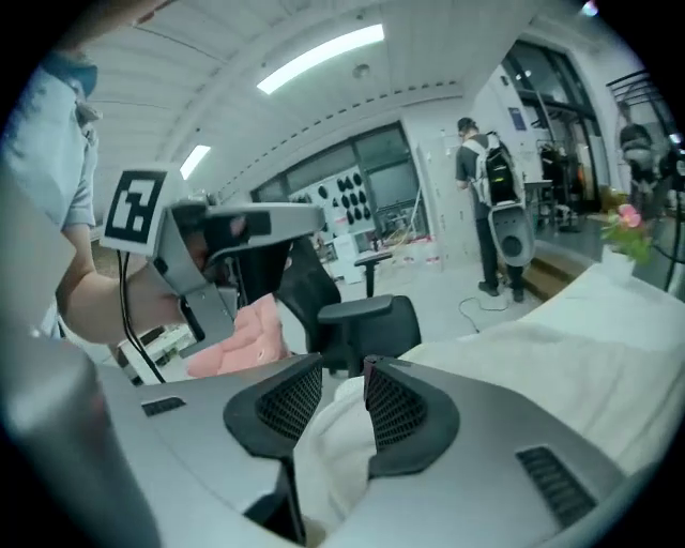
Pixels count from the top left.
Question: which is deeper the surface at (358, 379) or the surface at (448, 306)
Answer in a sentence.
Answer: I'd go with the surface at (448, 306).

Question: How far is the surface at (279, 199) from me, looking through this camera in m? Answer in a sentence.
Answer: The surface at (279, 199) sits about 3.29m away.

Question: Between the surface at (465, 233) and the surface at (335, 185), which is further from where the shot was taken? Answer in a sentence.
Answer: I'd go with the surface at (335, 185).

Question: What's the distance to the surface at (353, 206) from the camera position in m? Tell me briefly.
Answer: Close to 2.93m.

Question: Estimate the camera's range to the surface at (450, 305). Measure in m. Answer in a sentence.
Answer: The surface at (450, 305) sits about 1.40m away.

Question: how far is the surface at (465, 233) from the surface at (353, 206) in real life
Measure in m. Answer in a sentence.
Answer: It's about 1.97m.

